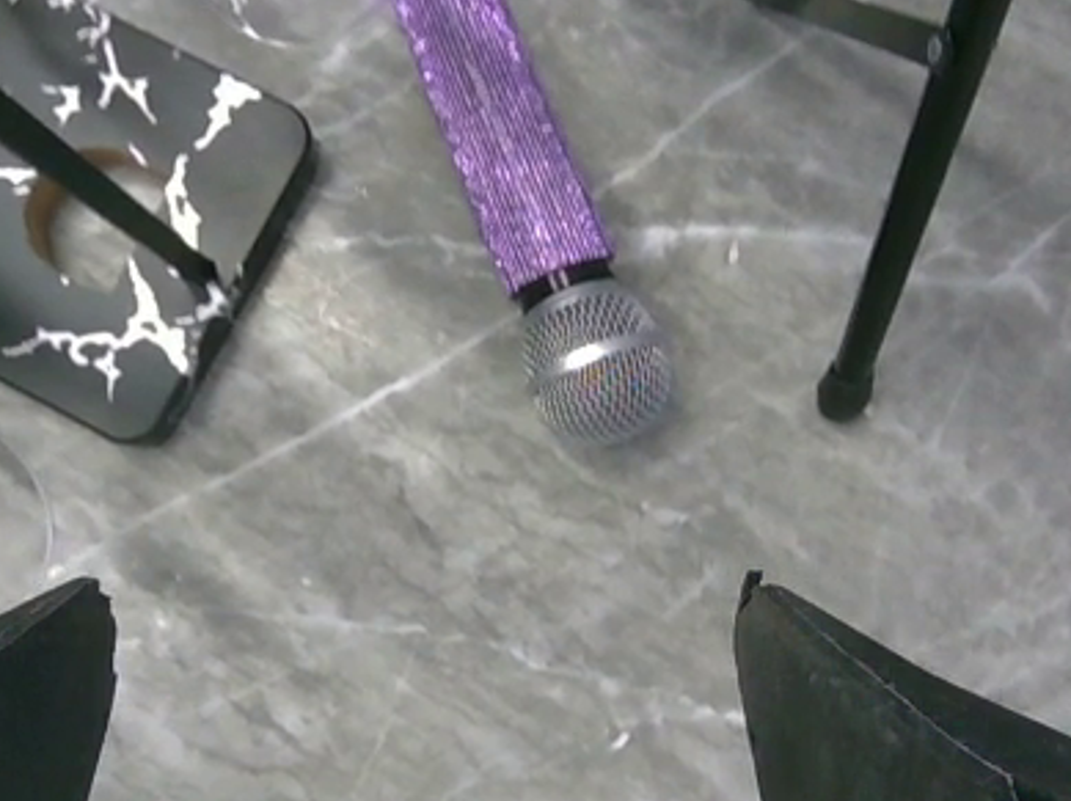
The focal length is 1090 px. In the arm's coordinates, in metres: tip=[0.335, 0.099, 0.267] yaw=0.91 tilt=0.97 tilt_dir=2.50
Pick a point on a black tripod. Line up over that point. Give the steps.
Black tripod: pixel (951, 50)
Spot straight below the gripper: (468, 590)
Error right in the picture: about 0.120 m
Error up in the picture: about 0.132 m
Picture right, in the arm's axes = (cos(yaw), sin(yaw)) = (cos(0.91), sin(0.91)) = (0.614, 0.790)
Picture up, in the arm's axes = (-sin(yaw), cos(yaw)) = (-0.790, 0.614)
Move = error right * picture right + error up * picture up = 0.120 * (0.614, 0.790) + 0.132 * (-0.790, 0.614) = (-0.031, 0.176) m
Target = tip + move = (0.335, 0.099) + (-0.031, 0.176) = (0.304, 0.275) m
Distance to move = sqrt((-0.031)^2 + 0.176^2) = 0.179 m
Already lined up (within 0.02 m)? 0.179 >= 0.02, so no
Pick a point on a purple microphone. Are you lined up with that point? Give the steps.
Purple microphone: pixel (596, 353)
Spot straight below the gripper: (468, 590)
Error right in the picture: about 0.043 m
Error up in the picture: about 0.079 m
Picture right, in the arm's axes = (cos(yaw), sin(yaw)) = (cos(0.91), sin(0.91)) = (0.614, 0.790)
Picture up, in the arm's axes = (-sin(yaw), cos(yaw)) = (-0.790, 0.614)
Move = error right * picture right + error up * picture up = 0.043 * (0.614, 0.790) + 0.079 * (-0.790, 0.614) = (-0.036, 0.082) m
Target = tip + move = (0.335, 0.099) + (-0.036, 0.082) = (0.299, 0.181) m
Distance to move = sqrt((-0.036)^2 + 0.082^2) = 0.090 m
Lined up (within 0.02 m)? 0.090 >= 0.02, so no
